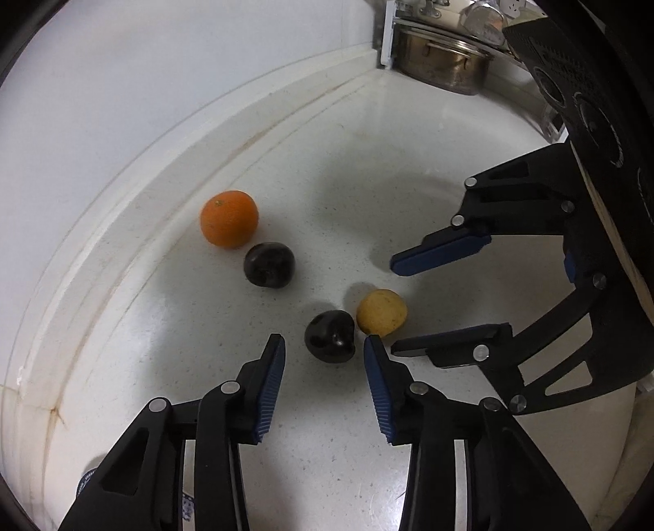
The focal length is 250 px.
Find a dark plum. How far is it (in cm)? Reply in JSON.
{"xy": [329, 335], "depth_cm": 12.1}
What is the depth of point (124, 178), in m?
0.138
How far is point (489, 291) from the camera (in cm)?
15.5
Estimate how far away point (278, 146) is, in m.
0.229
